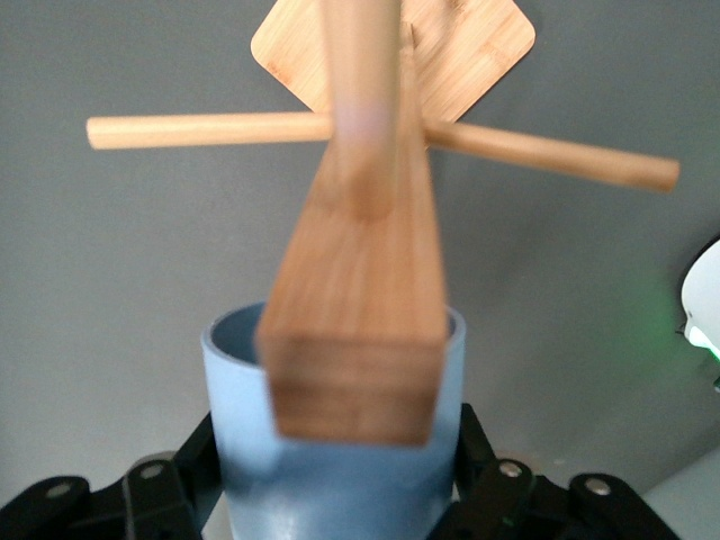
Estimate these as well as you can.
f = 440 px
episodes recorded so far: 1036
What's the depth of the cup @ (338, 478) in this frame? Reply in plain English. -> It's about 10.4 centimetres away.
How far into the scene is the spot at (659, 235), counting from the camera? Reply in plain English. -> I'd estimate 42.1 centimetres.
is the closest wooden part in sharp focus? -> No, it's blurry.
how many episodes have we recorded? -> 1036 episodes
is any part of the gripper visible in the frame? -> Yes, its black parts show along the bottom edge.
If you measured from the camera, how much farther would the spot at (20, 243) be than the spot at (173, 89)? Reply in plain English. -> 11.1 centimetres.
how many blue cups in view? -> There is one blue cup.
